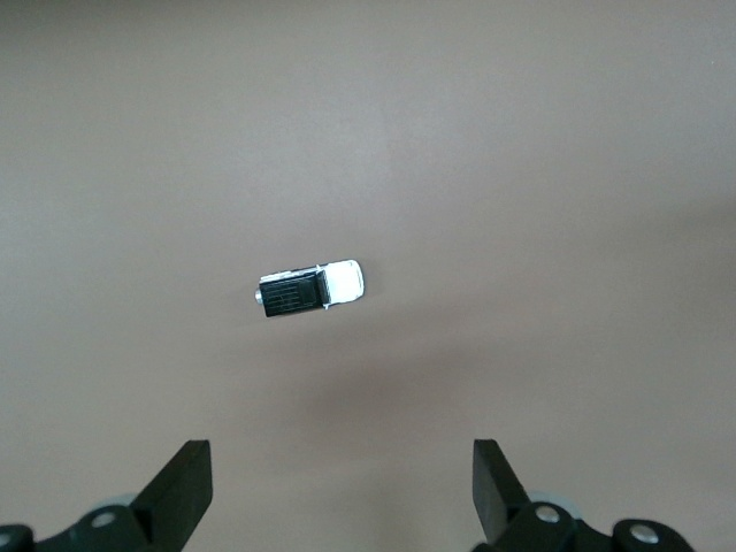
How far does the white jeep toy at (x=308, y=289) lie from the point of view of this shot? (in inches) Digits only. 21.1
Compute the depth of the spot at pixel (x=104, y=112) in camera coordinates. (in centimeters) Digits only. 54.0
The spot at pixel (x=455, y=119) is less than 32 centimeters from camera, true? no
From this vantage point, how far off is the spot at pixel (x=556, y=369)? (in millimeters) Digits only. 593
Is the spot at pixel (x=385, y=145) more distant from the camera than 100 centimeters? no
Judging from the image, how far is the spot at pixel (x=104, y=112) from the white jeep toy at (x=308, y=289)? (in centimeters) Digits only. 33.2
